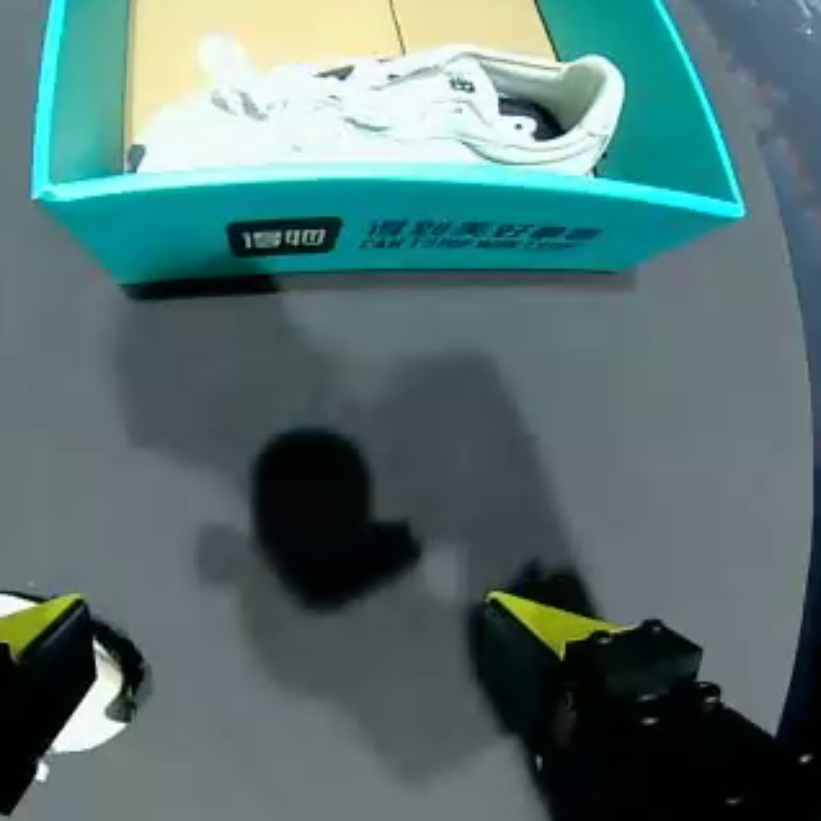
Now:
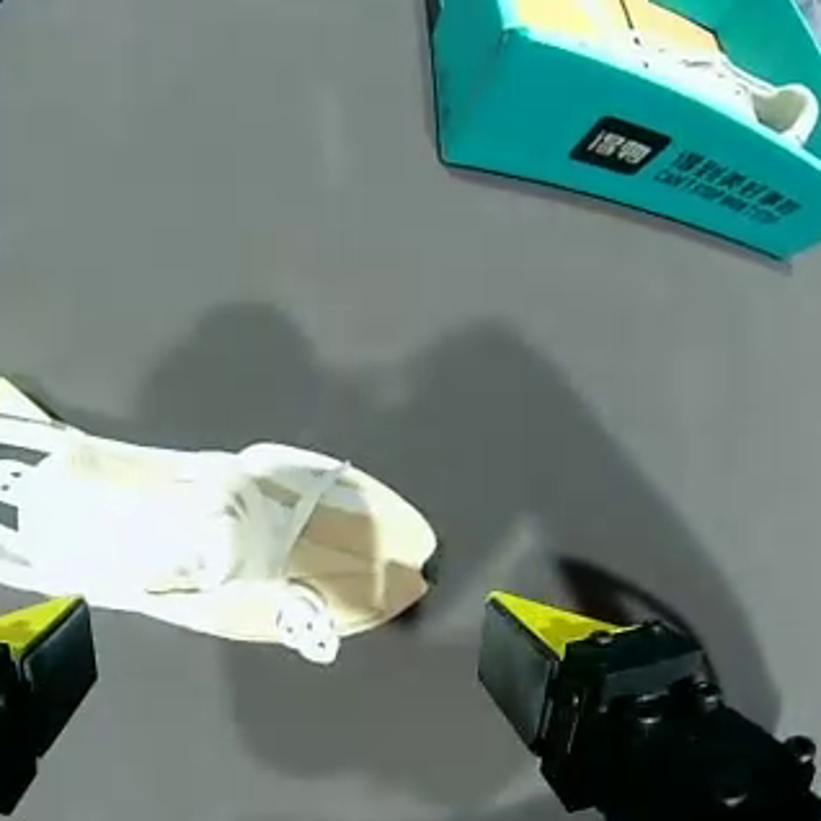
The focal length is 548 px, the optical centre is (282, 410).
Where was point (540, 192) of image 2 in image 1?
[238, 287]
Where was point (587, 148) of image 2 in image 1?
[245, 247]
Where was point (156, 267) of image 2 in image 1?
out of view
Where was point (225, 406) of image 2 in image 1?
out of view
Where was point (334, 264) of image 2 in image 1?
[24, 425]
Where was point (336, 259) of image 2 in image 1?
[26, 419]
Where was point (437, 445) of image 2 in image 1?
[140, 585]
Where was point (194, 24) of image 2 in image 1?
out of view
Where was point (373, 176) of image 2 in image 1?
[52, 320]
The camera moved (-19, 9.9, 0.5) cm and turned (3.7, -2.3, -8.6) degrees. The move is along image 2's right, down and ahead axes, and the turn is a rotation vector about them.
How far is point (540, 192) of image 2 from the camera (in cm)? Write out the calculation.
In image 1: (238, 287)
Lens distortion: too large to triangulate
Depth by eye ≈ 34.2 cm
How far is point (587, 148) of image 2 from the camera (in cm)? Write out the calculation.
In image 1: (245, 247)
Lens distortion: too large to triangulate
Depth by eye ≈ 28.4 cm
